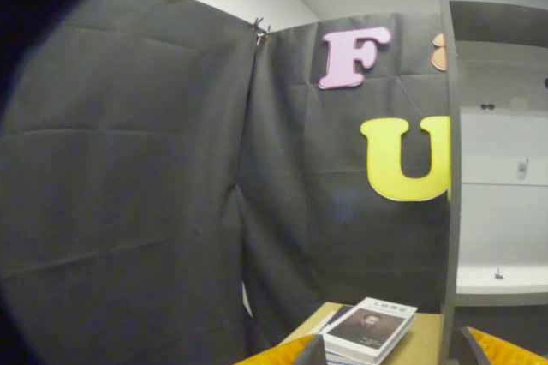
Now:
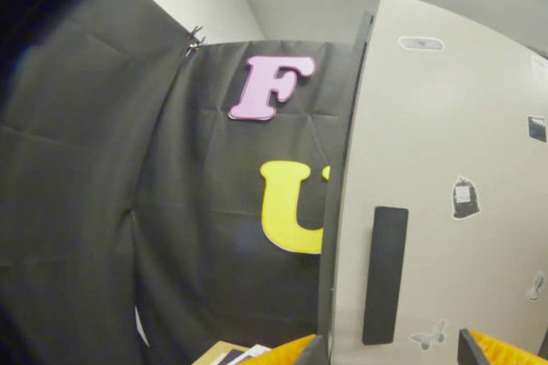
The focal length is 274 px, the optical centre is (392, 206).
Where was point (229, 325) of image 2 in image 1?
[338, 283]
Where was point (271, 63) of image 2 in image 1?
[347, 37]
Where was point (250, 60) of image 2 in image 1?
[325, 37]
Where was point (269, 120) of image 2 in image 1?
[359, 85]
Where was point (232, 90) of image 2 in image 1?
[316, 65]
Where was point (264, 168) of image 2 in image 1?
[363, 127]
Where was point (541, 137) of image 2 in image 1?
moved
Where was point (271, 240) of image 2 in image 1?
[379, 193]
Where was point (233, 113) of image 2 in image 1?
[322, 84]
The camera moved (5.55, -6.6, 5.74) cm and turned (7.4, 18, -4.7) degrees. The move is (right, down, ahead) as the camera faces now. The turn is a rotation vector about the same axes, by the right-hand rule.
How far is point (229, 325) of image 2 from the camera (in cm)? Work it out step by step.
Same point in image 1: (338, 283)
Lens distortion: too large to triangulate
Estimated depth ≈ 73.4 cm
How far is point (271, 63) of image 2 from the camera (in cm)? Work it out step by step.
Same point in image 1: (347, 37)
Lens distortion: too large to triangulate
Estimated depth ≈ 86.4 cm
